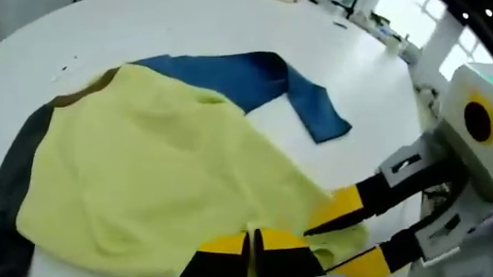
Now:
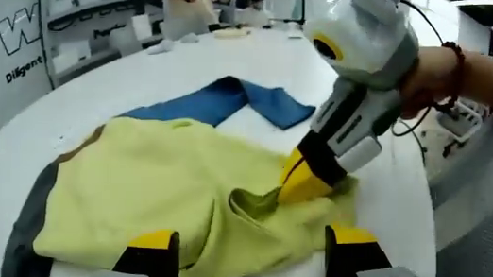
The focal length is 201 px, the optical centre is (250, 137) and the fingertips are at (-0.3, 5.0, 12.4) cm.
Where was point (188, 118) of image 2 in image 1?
[218, 92]
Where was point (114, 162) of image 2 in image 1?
[121, 127]
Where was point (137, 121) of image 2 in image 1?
[157, 76]
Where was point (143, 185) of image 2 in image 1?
[151, 173]
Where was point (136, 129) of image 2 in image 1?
[154, 87]
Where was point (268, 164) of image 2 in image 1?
[299, 187]
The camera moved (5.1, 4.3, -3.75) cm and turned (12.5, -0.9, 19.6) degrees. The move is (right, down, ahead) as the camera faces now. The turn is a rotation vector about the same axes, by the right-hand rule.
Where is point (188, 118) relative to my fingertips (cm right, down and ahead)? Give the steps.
Match in image 1: (218, 92)
Lens distortion: small
Without the rotation = (218, 92) rotated by (-12.5, 0.9, -19.6) degrees = (216, 148)
Parallax in y = 148 - 118 = 30 px
Pixels from centre = 148 - 137 = 11 px
Depth = (focal length * move down - pixels from centre * move ahead) / parallax = (201 * 4.3 - 11 * (-3.75)) / 30 = (864.3 - (-41.25)) / 30 = 905.55 / 30 = 30.2 cm
Right of the camera ~ -9.7 cm
Down from the camera ~ -2.9 cm
Offset = (right, down, depth) - fingertips = (-9.7, -2.9, 30.2) - (-0.3, 5.0, 12.4) = (-9.4, -7.9, 17.8) cm
Between the fingers? no
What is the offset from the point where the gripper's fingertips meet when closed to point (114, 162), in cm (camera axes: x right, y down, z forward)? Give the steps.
Match in image 1: (121, 127)
Lens distortion: large, but it mostly cancels out here
Without the rotation = (121, 127) rotated by (-12.5, 0.9, -19.6) degrees = (132, 215)
Parallax in y = 215 - 162 = 53 px
Pixels from centre = 215 - 137 = 78 px
Depth = (focal length * move down - pixels from centre * move ahead) / parallax = (201 * 4.3 - 78 * (-3.75)) / 53 = (864.3 - (-292.5)) / 53 = 1156.8 / 53 = 21.8 cm
Right of the camera ~ -17.8 cm
Down from the camera ~ 3.2 cm
Offset = (right, down, depth) - fingertips = (-17.8, 3.2, 21.8) - (-0.3, 5.0, 12.4) = (-17.5, -1.8, 9.4) cm
Between the fingers? no
